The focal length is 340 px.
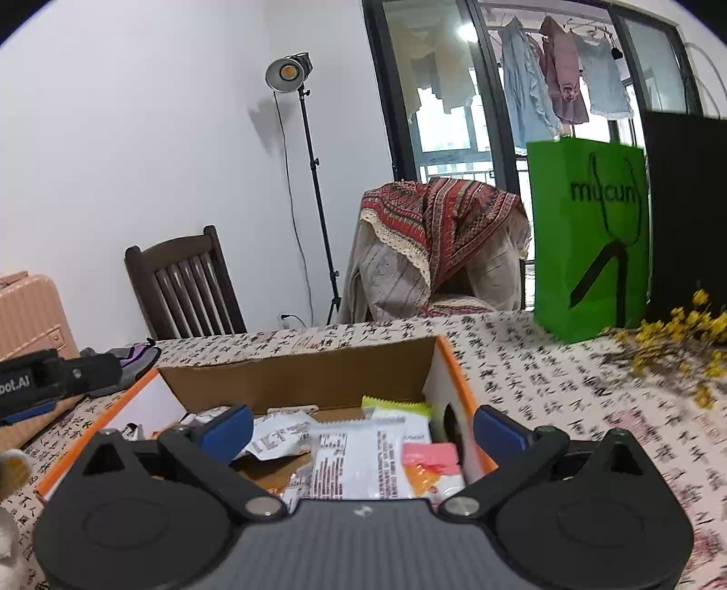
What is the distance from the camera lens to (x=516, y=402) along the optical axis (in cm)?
30.7

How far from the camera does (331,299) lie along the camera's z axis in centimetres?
180.0

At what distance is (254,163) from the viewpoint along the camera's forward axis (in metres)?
1.41

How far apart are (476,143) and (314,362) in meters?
2.66

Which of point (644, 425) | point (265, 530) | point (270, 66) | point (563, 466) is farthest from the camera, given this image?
point (270, 66)

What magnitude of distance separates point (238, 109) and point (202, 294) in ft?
3.07

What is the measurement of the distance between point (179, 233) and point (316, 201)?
2.544 feet

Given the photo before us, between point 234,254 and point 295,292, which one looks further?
point 295,292

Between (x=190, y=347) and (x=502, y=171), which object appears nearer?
(x=190, y=347)

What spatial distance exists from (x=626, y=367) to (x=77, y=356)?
2.636 feet

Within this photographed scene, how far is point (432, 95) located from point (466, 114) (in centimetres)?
31.3

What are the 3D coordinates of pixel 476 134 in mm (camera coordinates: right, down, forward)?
(899, -1546, 2276)

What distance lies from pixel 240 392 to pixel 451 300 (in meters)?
0.84

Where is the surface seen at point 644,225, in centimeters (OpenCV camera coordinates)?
(38.4, -14.0, 32.6)

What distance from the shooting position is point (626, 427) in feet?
0.75

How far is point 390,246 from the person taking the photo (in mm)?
1011

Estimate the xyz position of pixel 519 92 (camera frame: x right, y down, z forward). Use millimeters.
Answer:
(1099, -1671, 1781)

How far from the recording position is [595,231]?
33.7 centimetres

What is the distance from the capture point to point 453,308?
1.02m

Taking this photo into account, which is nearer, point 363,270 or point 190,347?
point 190,347

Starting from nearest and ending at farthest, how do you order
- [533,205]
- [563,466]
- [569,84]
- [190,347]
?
[563,466]
[533,205]
[190,347]
[569,84]

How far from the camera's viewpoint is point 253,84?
1336 millimetres

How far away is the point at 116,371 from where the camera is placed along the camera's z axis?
15.0cm
